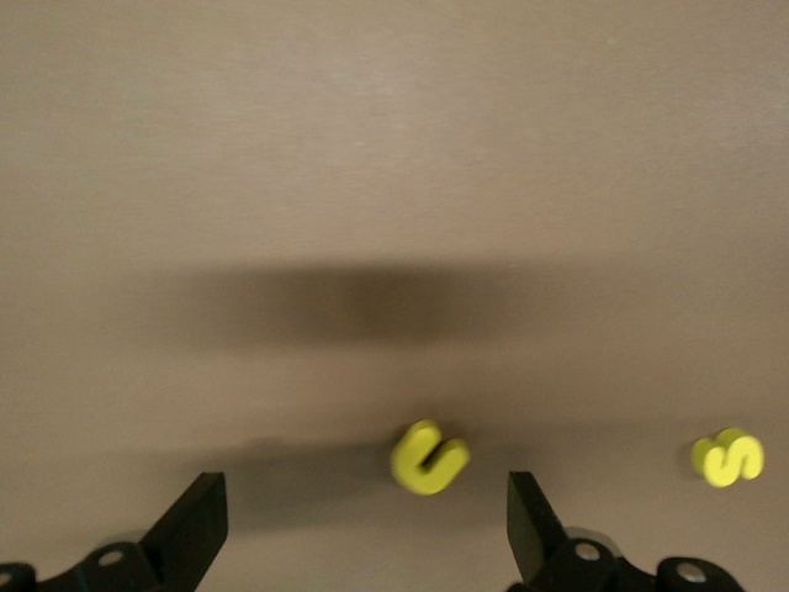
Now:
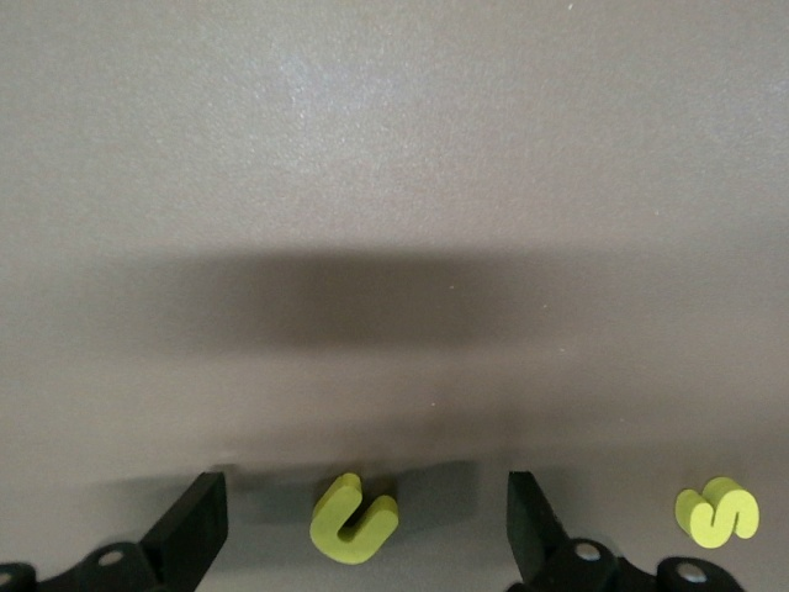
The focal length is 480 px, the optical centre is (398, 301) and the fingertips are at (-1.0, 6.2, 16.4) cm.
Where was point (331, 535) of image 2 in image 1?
[411, 469]
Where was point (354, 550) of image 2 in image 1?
[430, 482]
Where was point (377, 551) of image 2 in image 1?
[446, 486]
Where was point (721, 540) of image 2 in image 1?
[731, 480]
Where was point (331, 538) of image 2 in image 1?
[411, 471]
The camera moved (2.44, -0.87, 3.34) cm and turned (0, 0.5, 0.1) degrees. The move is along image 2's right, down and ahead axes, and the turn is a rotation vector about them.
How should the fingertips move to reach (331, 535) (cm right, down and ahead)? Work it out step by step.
Same point in image 1: (411, 469)
Lens distortion: small
With the camera's turn undone = (411, 469) rotated by (0, -0.5, -0.1) degrees = (407, 469)
Disparity in x = 407 − 331 = 76 px
Pixels from centre = 407 − 398 = 9 px
Depth = (focal length × move right − pixels from centre × move ahead) ÷ disparity = (480 × 2.44 − 9 × 3.34) ÷ 76 = (1171.2 − 30.06) ÷ 76 = 1141.14 ÷ 76 = 15.0 cm
Right of the camera = (x − centre x) × depth ÷ focal length = (331 − 398) × 15.0 ÷ 480 = -2.1 cm
Down from the camera = (y − centre y) × depth ÷ focal length = (535 − 301) × 15.0 ÷ 480 = 7.3 cm
From the fingertips = (right, down, depth) − fingertips = (-2.1, 7.3, 15.0) − (-1.0, 6.2, 16.4) = (-1.1, 1.1, -1.4) cm
Would the fingertips close on that exact spot? maybe
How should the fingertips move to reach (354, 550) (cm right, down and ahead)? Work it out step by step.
Same point in image 1: (430, 482)
Lens distortion: small
With the camera's turn undone = (430, 482) rotated by (0, -0.5, -0.1) degrees = (426, 482)
Disparity in x = 426 − 354 = 72 px
Pixels from centre = 426 − 398 = 28 px
Depth = (focal length × move right − pixels from centre × move ahead) ÷ disparity = (480 × 2.44 − 28 × 3.34) ÷ 72 = (1171.2 − 93.52) ÷ 72 = 1077.68 ÷ 72 = 15.0 cm
Right of the camera = (x − centre x) × depth ÷ focal length = (354 − 398) × 15.0 ÷ 480 = -1.4 cm
Down from the camera = (y − centre y) × depth ÷ focal length = (550 − 301) × 15.0 ÷ 480 = 7.8 cm
From the fingertips = (right, down, depth) − fingertips = (-1.4, 7.8, 15.0) − (-1.0, 6.2, 16.4) = (-0.4, 1.6, -1.4) cm
Would the fingertips close on that exact spot? maybe
